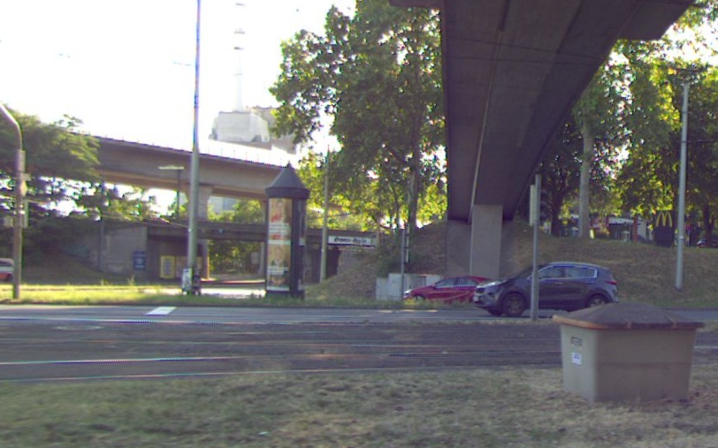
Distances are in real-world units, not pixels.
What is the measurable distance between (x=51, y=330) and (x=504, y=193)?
3657 centimetres

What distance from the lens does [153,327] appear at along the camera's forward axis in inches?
546

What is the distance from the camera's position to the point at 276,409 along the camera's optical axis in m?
7.05

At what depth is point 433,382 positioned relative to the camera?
854 centimetres

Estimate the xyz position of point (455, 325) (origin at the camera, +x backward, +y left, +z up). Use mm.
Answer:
(-15041, -1684, -1699)

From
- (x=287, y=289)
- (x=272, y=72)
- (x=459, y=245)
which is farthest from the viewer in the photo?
(x=272, y=72)

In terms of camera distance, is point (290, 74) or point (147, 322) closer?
point (147, 322)

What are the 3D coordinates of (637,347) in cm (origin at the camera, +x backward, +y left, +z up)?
(-823, -274, -117)

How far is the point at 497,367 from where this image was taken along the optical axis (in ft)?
31.1

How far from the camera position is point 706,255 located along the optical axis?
4372cm

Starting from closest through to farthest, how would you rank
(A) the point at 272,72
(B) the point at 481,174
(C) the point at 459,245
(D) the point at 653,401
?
(D) the point at 653,401 → (B) the point at 481,174 → (C) the point at 459,245 → (A) the point at 272,72

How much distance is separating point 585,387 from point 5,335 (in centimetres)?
794

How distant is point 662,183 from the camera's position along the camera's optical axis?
211 feet

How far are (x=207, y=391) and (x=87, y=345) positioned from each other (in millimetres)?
3882

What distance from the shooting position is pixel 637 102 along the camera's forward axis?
44633mm

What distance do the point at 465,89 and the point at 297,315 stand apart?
1170 centimetres

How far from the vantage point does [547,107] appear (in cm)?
2833

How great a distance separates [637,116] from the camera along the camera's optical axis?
44539 mm

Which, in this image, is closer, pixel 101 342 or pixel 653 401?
pixel 653 401

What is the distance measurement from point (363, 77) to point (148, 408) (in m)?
41.5

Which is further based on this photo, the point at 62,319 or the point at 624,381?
the point at 62,319

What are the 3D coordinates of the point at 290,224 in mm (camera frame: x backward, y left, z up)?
(-34923, 2514, -40)

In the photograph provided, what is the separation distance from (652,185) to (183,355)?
56162 millimetres
